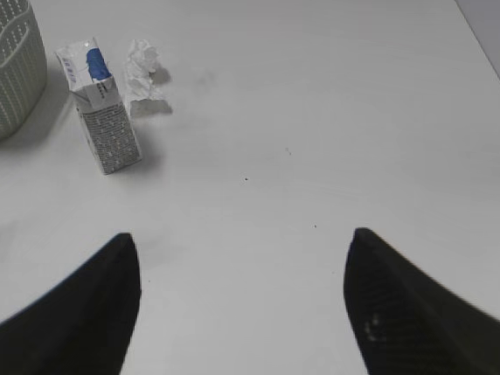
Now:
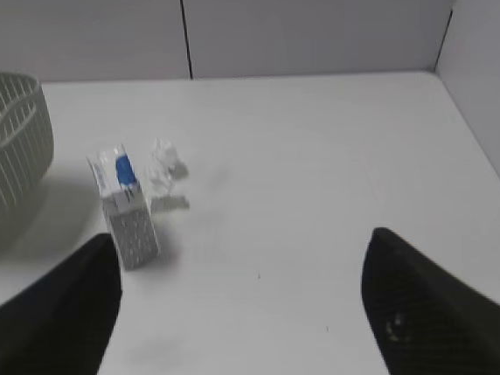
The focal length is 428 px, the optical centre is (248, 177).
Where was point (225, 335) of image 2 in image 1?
[210, 234]
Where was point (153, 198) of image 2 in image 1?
[132, 101]
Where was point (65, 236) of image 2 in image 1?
[41, 141]
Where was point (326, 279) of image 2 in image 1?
[313, 180]
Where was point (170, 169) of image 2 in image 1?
[150, 72]
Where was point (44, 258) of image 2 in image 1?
[20, 162]
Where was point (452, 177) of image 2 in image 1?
[448, 77]
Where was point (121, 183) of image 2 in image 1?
[93, 77]
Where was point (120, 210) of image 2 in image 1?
[93, 106]
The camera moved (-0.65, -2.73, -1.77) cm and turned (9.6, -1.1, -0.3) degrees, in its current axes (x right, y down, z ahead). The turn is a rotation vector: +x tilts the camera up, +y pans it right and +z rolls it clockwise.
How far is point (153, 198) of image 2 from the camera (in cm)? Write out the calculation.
Match in image 1: (132, 101)
Lens distortion: small
Corrected for the turn = (132, 101) rotated by (-9.6, 1.1, 0.3) degrees = (143, 173)
Shift in y = 173 - 198 = -25 px
Pixels from centre = 173 - 177 = -4 px
Depth = (focal length * move down - pixels from centre * move ahead) / shift = (428 * (-2.73) - (-4) * (-1.77)) / (-25) = (-1168.44 - 7.08) / (-25) = -1175.52 / (-25) = 47.0 cm
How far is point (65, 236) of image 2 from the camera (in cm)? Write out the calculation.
Match in image 1: (41, 141)
Lens distortion: small
Corrected for the turn = (41, 141) rotated by (-9.6, 1.1, 0.3) degrees = (51, 212)
Shift in y = 212 - 236 = -24 px
Pixels from centre = 212 - 177 = 35 px
Depth = (focal length * move down - pixels from centre * move ahead) / shift = (428 * (-2.73) - 35 * (-1.77)) / (-24) = (-1168.44 - (-61.95)) / (-24) = -1106.49 / (-24) = 46.1 cm
